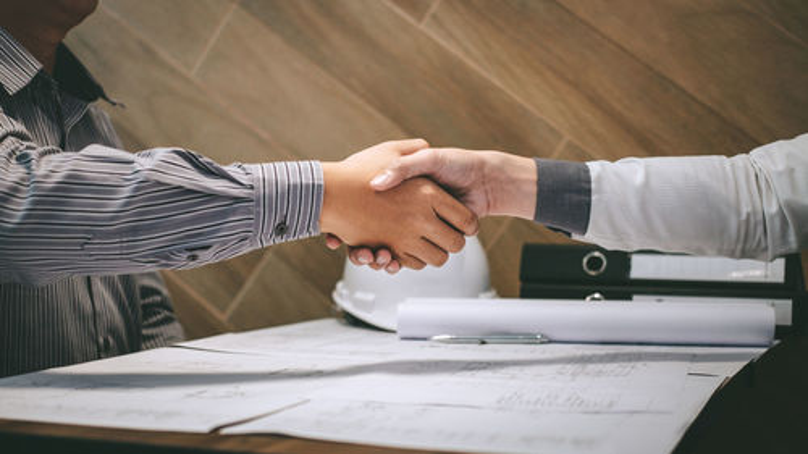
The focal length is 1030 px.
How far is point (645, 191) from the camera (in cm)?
114.1
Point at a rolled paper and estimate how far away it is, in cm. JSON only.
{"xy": [592, 320], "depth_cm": 117.5}
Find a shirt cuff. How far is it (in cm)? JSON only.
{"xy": [288, 201], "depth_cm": 105.6}
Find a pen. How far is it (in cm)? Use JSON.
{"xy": [492, 340], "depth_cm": 119.6}
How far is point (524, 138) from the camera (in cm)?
154.6
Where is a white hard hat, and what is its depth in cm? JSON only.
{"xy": [411, 283], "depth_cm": 140.6}
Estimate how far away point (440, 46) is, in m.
1.57
